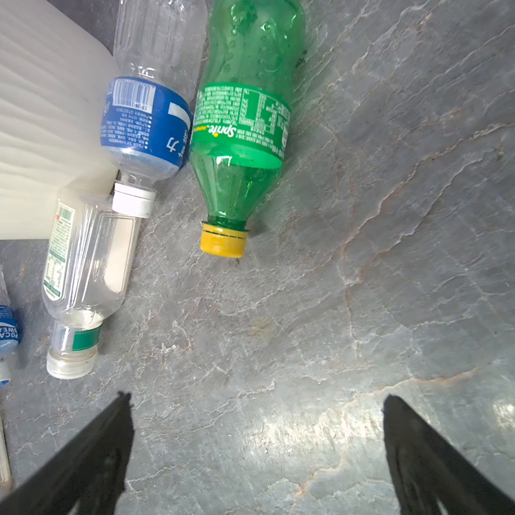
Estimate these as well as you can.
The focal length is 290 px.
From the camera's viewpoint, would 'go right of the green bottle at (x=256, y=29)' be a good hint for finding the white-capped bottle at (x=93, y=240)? no
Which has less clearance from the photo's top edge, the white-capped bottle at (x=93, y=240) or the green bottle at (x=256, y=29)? the green bottle
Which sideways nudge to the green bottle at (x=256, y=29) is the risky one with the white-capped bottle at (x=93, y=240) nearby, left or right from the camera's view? left
